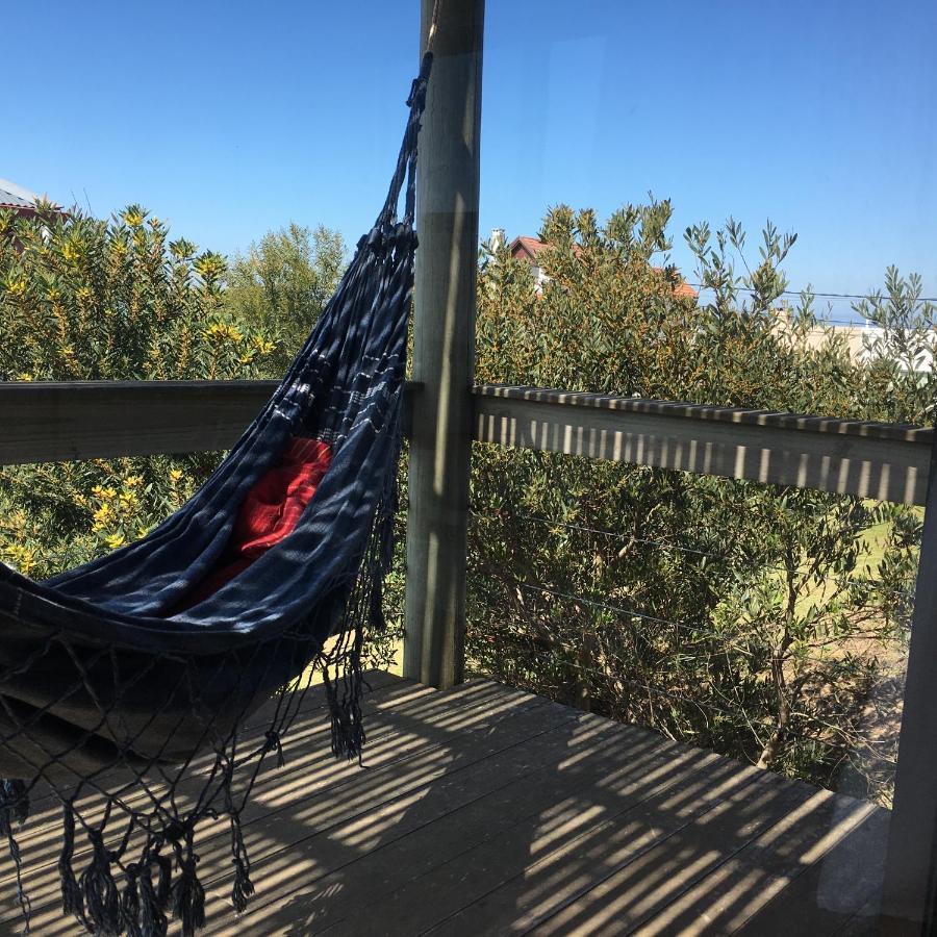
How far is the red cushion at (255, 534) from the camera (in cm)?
171.7
